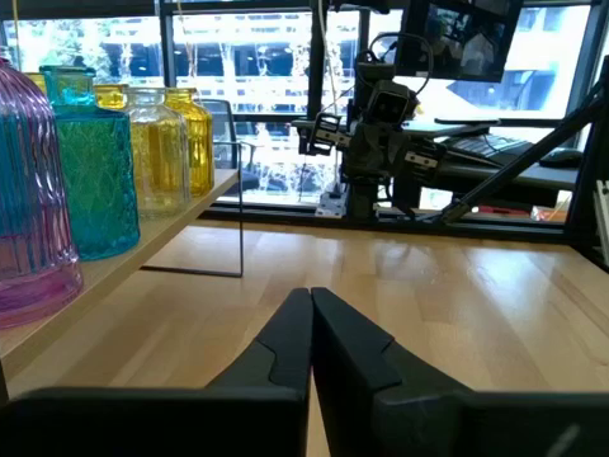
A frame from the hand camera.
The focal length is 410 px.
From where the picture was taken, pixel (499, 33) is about 31.5in away.
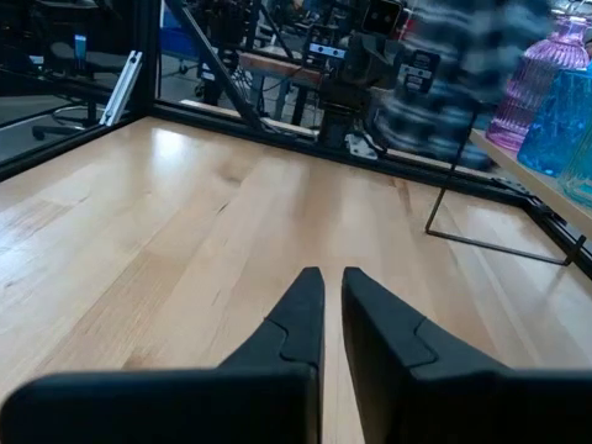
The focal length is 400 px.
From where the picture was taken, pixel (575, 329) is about 16.3in away.
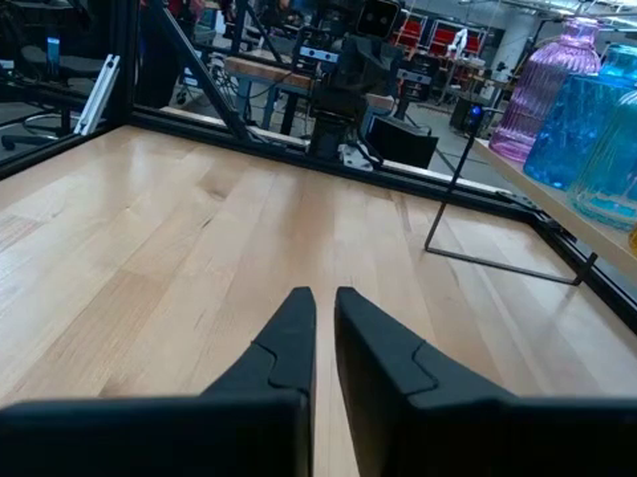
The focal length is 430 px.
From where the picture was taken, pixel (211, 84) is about 27.0in away.
